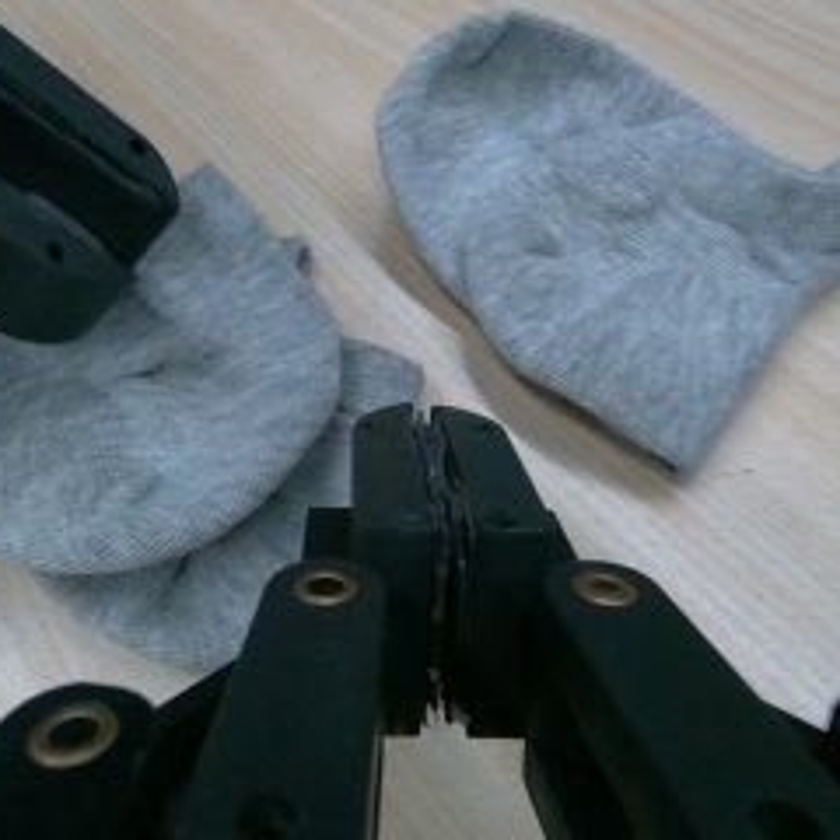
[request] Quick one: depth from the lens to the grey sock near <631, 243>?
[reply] 153 mm.
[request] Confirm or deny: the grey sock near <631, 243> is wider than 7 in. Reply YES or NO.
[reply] NO.
